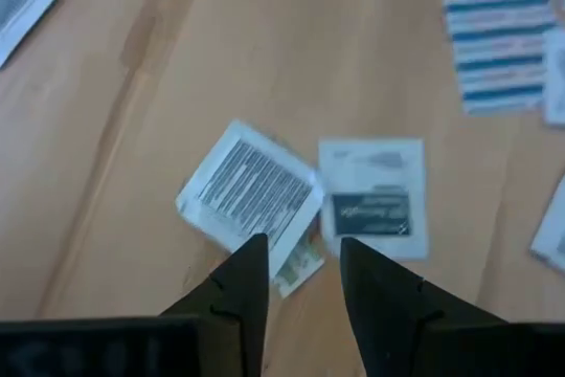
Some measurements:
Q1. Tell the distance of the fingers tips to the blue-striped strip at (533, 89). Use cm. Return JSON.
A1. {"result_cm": 15.1}

